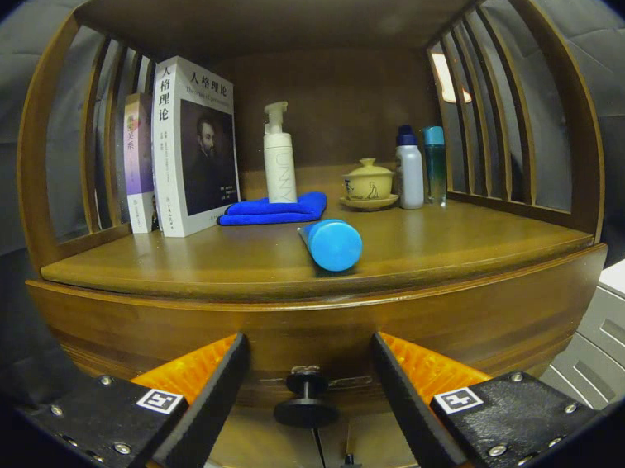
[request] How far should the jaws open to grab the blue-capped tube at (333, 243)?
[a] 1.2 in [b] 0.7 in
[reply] a
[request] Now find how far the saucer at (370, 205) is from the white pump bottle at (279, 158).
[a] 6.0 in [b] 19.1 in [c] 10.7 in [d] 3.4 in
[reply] a
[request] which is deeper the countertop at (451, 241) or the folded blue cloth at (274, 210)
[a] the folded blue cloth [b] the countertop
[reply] a
